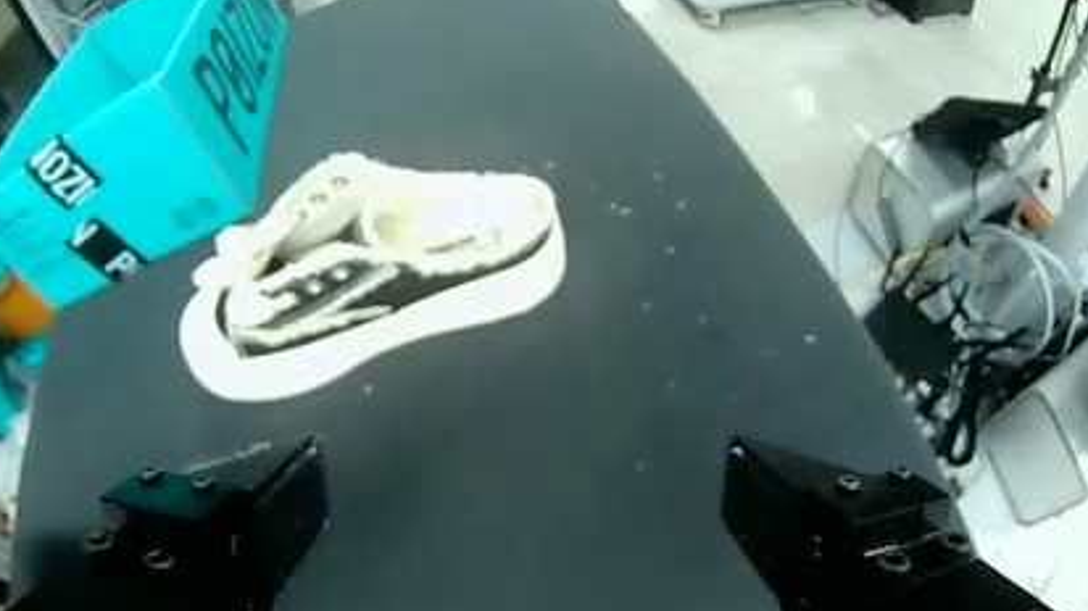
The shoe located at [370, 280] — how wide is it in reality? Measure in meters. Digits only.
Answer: 0.121
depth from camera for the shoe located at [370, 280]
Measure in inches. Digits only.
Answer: 10.8
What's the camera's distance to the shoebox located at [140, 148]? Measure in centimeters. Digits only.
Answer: 36.2
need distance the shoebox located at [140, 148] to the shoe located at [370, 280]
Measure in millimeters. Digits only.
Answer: 261
